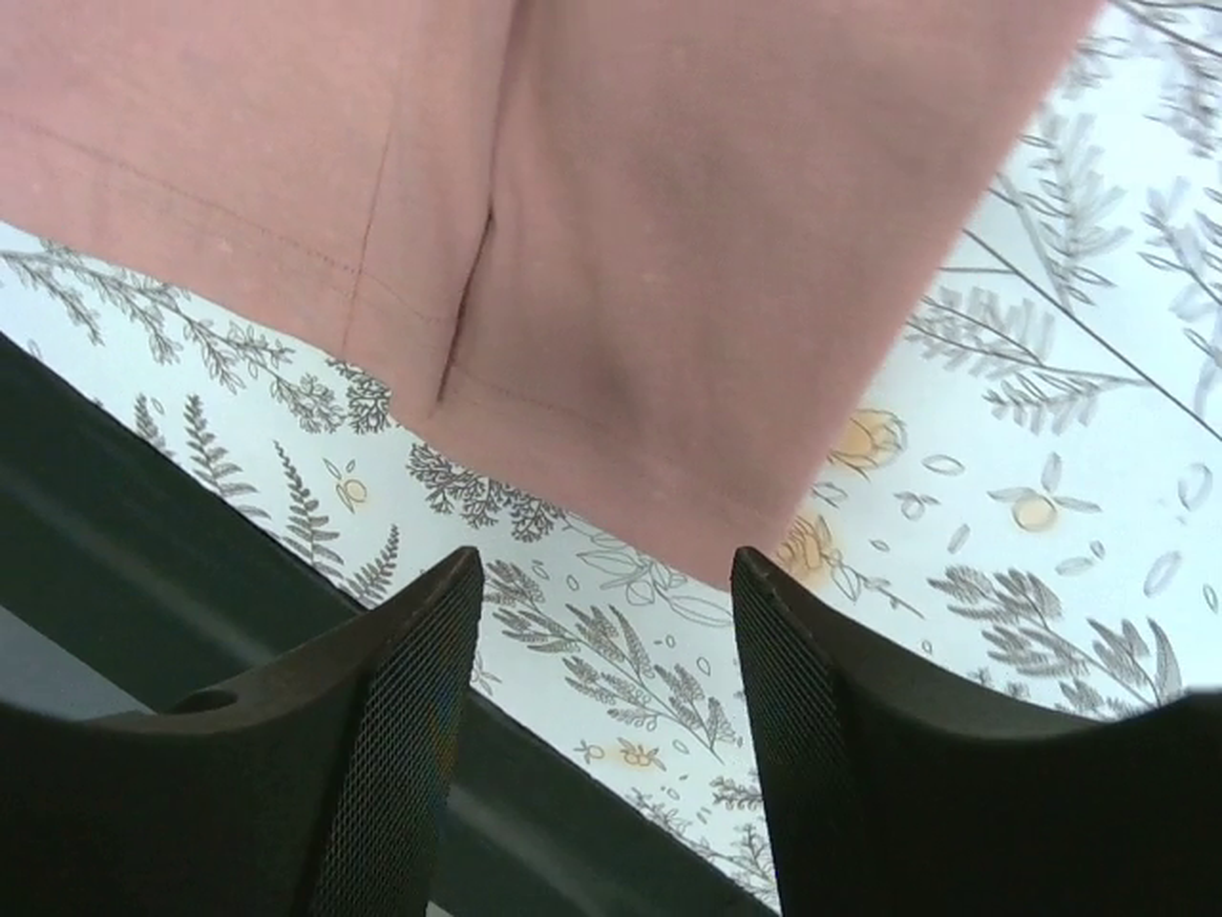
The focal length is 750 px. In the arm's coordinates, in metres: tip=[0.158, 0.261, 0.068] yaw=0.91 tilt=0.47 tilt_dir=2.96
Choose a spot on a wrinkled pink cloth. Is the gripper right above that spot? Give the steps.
Wrinkled pink cloth: pixel (625, 239)
Going straight down, the gripper lands at: (656, 449)
Error right in the image ≈ -0.008 m
Error up in the image ≈ 0.054 m
Image right, in the arm's axes = (cos(yaw), sin(yaw)) = (cos(0.91), sin(0.91)) = (0.614, 0.790)
Image up, in the arm's axes = (-sin(yaw), cos(yaw)) = (-0.790, 0.614)
Move = error right × image right + error up × image up = -0.008 × (0.614, 0.790) + 0.054 × (-0.790, 0.614) = (-0.048, 0.027) m
New position = tip + move = (0.158, 0.261) + (-0.048, 0.027) = (0.110, 0.288) m
Distance to move = √((-0.048)² + 0.027²) = 0.055 m
Lined up (within 0.02 m)? 0.055 ≥ 0.02, so no
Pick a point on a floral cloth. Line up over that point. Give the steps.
Floral cloth: pixel (1012, 514)
Going straight down, the gripper lands at: (656, 449)
Error right in the image ≈ 0.090 m
Error up in the image ≈ -0.010 m
Image right, in the arm's axes = (cos(yaw), sin(yaw)) = (cos(0.91), sin(0.91)) = (0.614, 0.790)
Image up, in the arm's axes = (-sin(yaw), cos(yaw)) = (-0.790, 0.614)
Move = error right × image right + error up × image up = 0.090 × (0.614, 0.790) + (-0.010) × (-0.790, 0.614) = (0.063, 0.065) m
New position = tip + move = (0.158, 0.261) + (0.063, 0.065) = (0.221, 0.326) m
Distance to move = √(0.063² + 0.065²) = 0.091 m
Lined up to begin with (within 0.02 m)? 0.091 ≥ 0.02, so no
